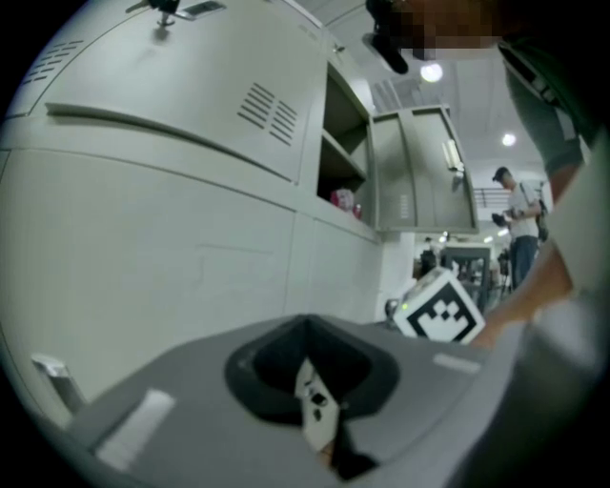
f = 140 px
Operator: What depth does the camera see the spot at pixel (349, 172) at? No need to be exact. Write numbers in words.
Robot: Forty-one centimetres
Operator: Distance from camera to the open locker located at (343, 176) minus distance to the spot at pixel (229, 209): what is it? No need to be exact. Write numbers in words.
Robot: Thirty-four centimetres
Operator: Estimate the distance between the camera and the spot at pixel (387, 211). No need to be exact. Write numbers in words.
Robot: Thirty-five centimetres
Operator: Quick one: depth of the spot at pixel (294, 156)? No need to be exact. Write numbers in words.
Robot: Fifteen centimetres
